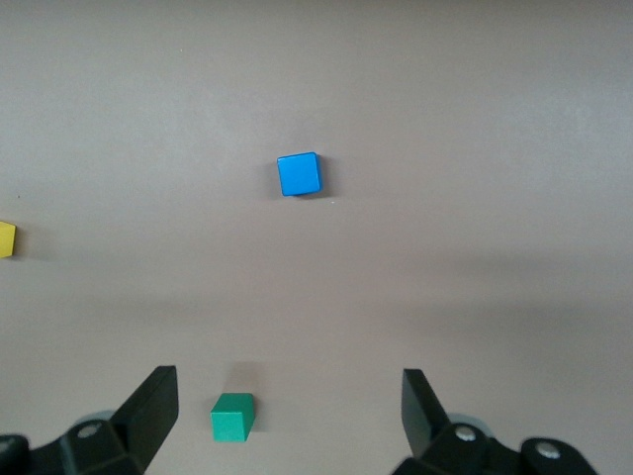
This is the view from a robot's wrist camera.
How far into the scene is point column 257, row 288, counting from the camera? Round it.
0.56 metres
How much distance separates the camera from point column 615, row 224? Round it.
0.50 metres
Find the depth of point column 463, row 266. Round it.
0.53 metres
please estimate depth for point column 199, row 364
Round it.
0.59 metres
